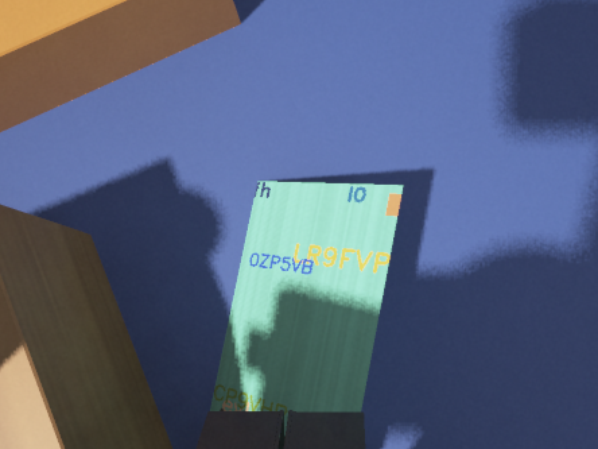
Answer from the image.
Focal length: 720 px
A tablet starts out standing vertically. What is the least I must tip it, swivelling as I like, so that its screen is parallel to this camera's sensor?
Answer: 82 deg.
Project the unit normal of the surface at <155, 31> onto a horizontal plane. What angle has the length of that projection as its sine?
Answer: 90 deg.
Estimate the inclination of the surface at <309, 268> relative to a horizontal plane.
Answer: 41 deg.
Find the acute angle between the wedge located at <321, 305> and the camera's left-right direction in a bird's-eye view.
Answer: 79 deg.
